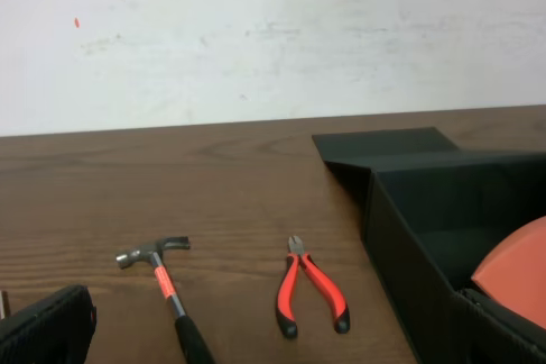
the black handle at [197, 356] forward separation from the jaw tips along the gripper's pointing direction ... 10 cm
fingertips to the hammer at [148, 254] ... 27 cm
alignment offset from the gripper's centerline to the black handle at [197, 356] ... Left 5 cm, down 15 cm
